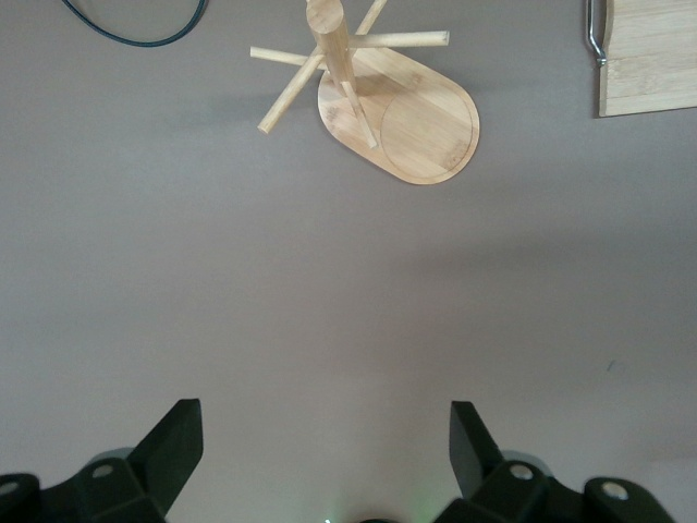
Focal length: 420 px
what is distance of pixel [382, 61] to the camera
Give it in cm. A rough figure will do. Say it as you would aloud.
Fifty-three centimetres.
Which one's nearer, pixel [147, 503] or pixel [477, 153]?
Pixel [147, 503].
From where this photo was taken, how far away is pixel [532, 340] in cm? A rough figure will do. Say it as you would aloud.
Sixty-two centimetres.
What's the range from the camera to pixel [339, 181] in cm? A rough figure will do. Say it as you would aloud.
Fifty-eight centimetres.
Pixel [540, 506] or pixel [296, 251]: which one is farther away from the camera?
Pixel [296, 251].
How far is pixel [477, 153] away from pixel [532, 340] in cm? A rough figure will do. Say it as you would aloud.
Twenty-nine centimetres.
